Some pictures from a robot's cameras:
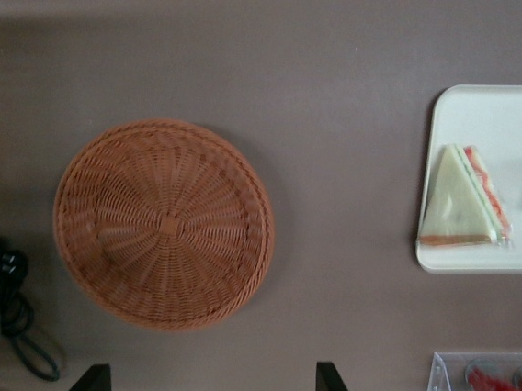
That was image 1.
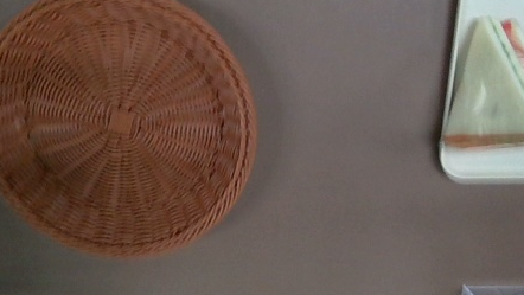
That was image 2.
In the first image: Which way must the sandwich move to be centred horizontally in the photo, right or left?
Left.
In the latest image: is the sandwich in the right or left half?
Right.
